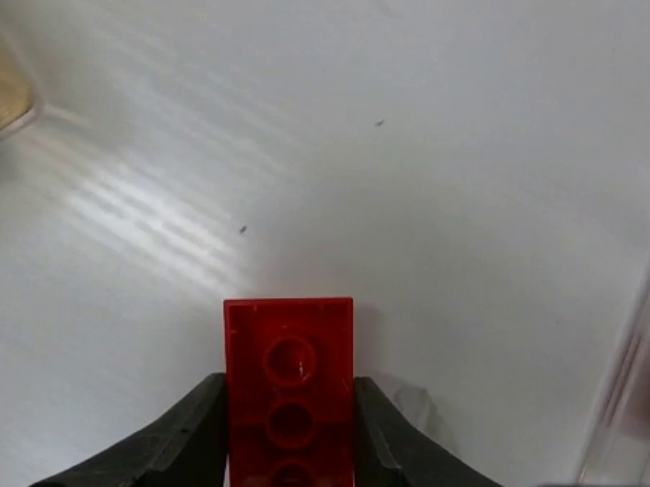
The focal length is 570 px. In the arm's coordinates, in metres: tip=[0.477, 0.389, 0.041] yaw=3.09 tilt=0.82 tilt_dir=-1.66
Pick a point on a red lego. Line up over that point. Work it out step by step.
Red lego: pixel (288, 346)
Where the gripper would land: (290, 389)
Offset right in the image ≈ 0.000 m
Offset up in the image ≈ 0.012 m
Image right, in the arm's axes = (cos(yaw), sin(yaw)) = (cos(3.09), sin(3.09)) = (-0.999, 0.052)
Image up, in the arm's axes = (-sin(yaw), cos(yaw)) = (-0.052, -0.999)
Move = offset right * image right + offset up * image up = 0.000 * (-0.999, 0.052) + 0.012 * (-0.052, -0.999) = (-0.001, -0.012) m
Goal = tip + move = (0.477, 0.389) + (-0.001, -0.012) = (0.476, 0.377) m
Length of the move = sqrt((-0.001)^2 + (-0.012)^2) = 0.012 m
Already lined up (within 0.02 m)? 0.012 < 0.02, so yes
